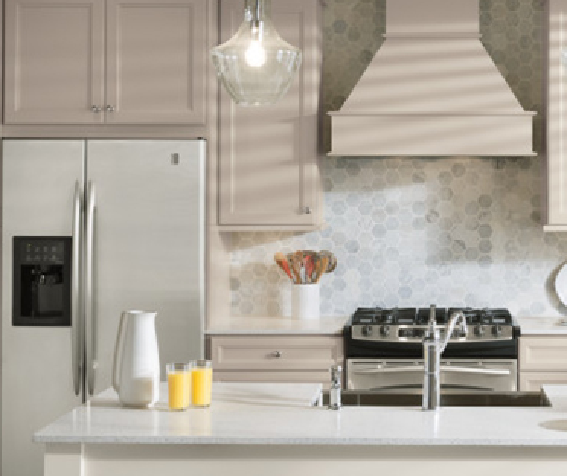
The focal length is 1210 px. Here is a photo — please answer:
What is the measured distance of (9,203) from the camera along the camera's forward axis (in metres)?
5.04

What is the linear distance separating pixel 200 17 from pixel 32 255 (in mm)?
1209

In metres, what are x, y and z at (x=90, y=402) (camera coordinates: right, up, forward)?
(-0.54, -0.46, 3.43)

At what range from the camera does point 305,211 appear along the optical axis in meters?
5.21

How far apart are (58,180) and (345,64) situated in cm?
144

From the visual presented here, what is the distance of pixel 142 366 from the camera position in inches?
129

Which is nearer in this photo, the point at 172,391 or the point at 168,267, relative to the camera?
the point at 172,391

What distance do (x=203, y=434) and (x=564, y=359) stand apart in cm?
241

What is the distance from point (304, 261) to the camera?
538 cm

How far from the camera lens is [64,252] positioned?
16.5 feet

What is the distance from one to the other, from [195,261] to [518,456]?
7.72 feet

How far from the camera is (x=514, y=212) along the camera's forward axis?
552cm

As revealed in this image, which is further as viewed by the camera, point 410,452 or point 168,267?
point 168,267

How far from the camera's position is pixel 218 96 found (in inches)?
203

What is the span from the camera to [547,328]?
16.4ft

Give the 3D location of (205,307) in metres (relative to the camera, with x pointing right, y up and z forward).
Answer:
(-0.32, -0.29, 5.02)

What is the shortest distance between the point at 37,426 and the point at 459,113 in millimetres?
2199

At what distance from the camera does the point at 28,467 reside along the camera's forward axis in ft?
16.5

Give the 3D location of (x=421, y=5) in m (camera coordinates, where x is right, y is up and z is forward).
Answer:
(0.61, 1.02, 5.26)

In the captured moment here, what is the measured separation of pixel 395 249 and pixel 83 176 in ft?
4.89
